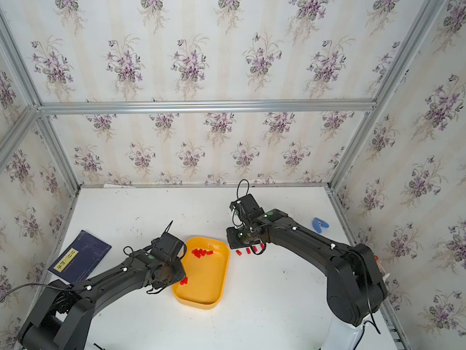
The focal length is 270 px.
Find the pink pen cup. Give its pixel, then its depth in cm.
(380, 267), 85.1 cm
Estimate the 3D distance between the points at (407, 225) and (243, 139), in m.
0.640
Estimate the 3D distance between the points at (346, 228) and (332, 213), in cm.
8.4
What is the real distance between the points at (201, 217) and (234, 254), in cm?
21.5
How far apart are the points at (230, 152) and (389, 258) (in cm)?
70.4
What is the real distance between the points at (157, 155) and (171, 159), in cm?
6.6
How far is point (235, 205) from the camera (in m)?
0.763
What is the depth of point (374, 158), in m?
1.020
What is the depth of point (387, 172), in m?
0.956
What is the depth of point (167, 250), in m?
0.696
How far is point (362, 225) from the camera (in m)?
1.100
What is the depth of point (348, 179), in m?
1.191
